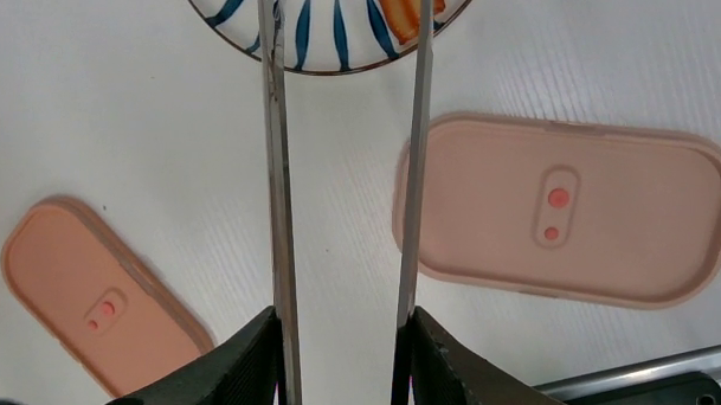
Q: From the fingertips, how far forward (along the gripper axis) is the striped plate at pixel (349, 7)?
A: 19.4 cm
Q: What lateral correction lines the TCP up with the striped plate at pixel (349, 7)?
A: 0.2 cm right
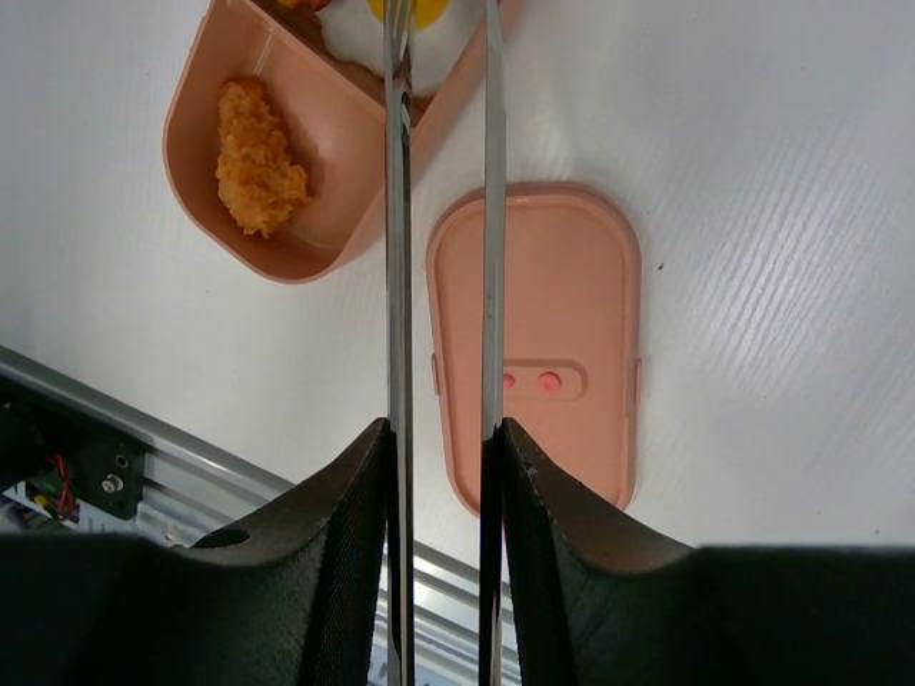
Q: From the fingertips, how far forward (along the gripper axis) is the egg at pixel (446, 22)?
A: 17.8 cm
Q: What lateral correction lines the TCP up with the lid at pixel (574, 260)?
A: 5.7 cm right
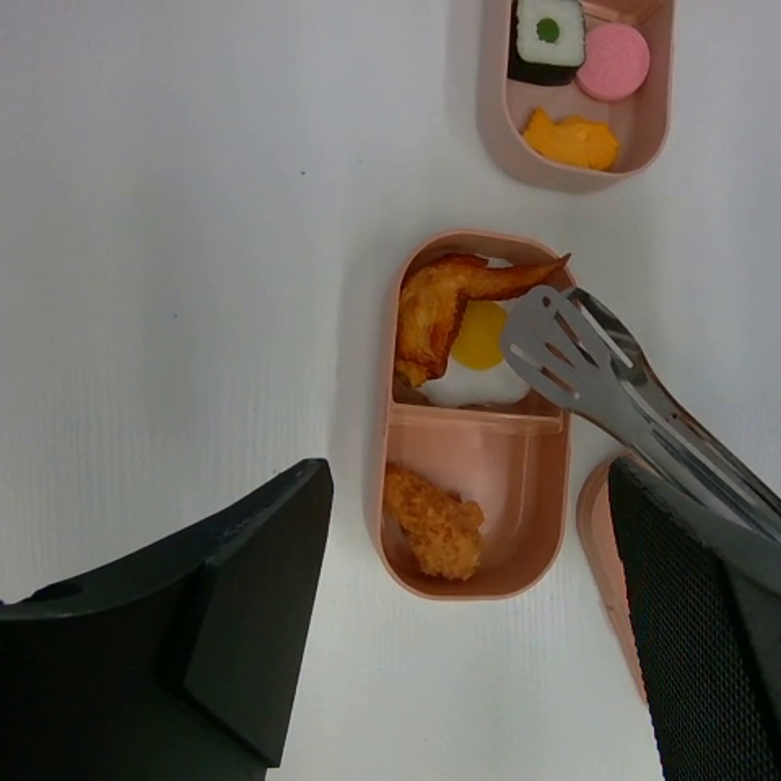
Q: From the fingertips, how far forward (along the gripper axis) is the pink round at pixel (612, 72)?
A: 29.8 cm
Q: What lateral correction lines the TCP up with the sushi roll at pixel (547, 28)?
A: 4.4 cm right
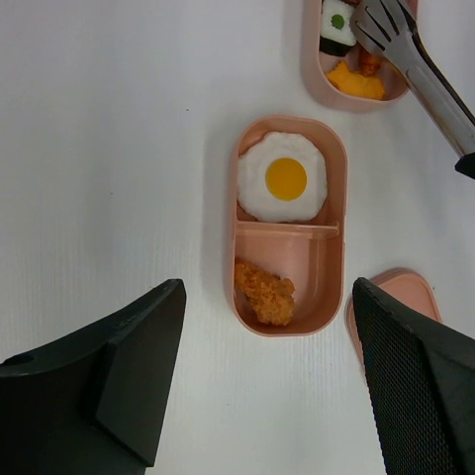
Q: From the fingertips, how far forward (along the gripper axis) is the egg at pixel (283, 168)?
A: 19.9 cm
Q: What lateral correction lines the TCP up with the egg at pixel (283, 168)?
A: 1.6 cm right
